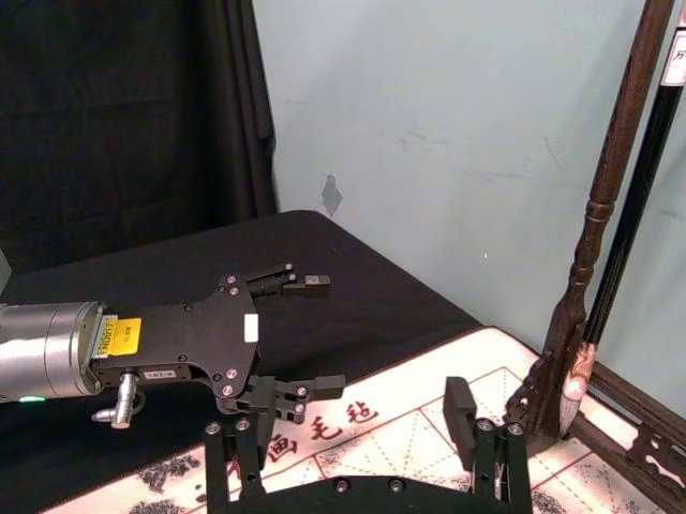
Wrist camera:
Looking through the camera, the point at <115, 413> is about 0.227 meters away.
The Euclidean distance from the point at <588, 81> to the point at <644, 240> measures 0.122 meters.
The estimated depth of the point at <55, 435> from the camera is 0.348 meters.
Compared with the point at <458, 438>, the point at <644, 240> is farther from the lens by 0.160 meters.
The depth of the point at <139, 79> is 0.691 meters.
